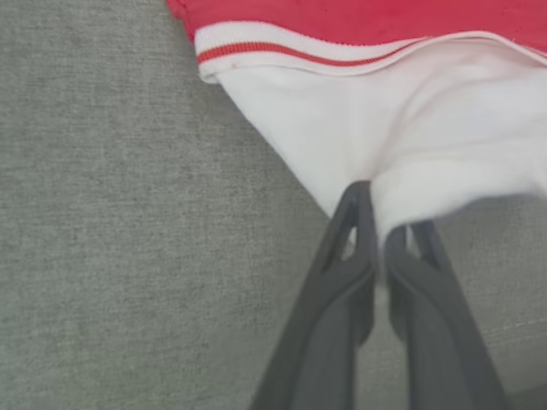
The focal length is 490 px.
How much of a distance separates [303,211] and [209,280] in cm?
4.0

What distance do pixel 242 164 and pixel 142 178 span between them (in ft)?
0.11

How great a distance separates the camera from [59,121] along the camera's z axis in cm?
18.0

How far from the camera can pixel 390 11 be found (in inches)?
7.88

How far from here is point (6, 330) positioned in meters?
0.17

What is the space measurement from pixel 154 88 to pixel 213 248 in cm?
6.0

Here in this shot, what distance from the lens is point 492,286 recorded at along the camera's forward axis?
0.20 m

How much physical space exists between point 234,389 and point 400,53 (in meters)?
0.13

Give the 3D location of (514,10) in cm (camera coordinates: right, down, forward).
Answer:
(11.4, -9.4, 21.2)

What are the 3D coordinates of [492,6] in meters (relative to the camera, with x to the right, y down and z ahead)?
(0.102, -0.095, 0.211)

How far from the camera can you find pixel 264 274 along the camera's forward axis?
7.26 inches

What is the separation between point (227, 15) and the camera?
181 mm

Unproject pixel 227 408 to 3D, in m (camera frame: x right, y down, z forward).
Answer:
(-0.014, 0.069, 0.183)

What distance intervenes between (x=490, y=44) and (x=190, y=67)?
4.49 inches

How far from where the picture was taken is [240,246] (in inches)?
7.25

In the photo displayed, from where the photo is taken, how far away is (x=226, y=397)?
18.2 centimetres

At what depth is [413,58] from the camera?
174 mm

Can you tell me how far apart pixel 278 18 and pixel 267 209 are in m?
0.07
